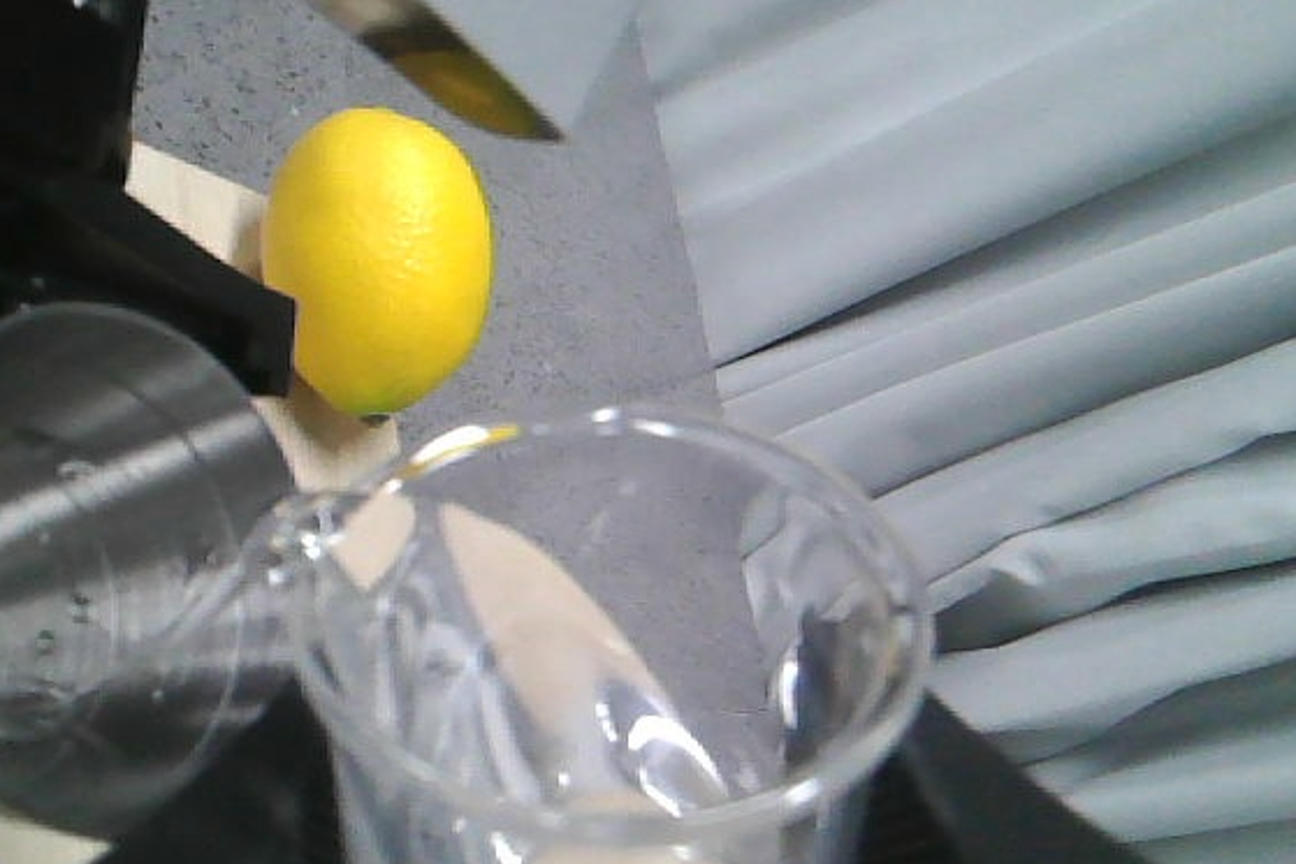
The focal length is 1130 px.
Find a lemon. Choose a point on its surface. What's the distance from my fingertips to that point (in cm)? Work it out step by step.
Where the fingertips would meet: at (606, 708), depth ≈ 11.7 cm
Lemon: at (376, 235), depth ≈ 29.3 cm
Ahead = object depth − fingertip depth = 29.3 − 11.7 = 17.6 cm
Right of the fingertips ≈ -5.8 cm
Down from the fingertips ≈ -7.5 cm
Straight-line distance = √(ahead² + right² + down²) = √(17.6² + (-5.8)² + (-7.5)²) = 20.0 cm
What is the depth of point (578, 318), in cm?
54.7
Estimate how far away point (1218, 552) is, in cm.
50.7
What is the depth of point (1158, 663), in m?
0.511
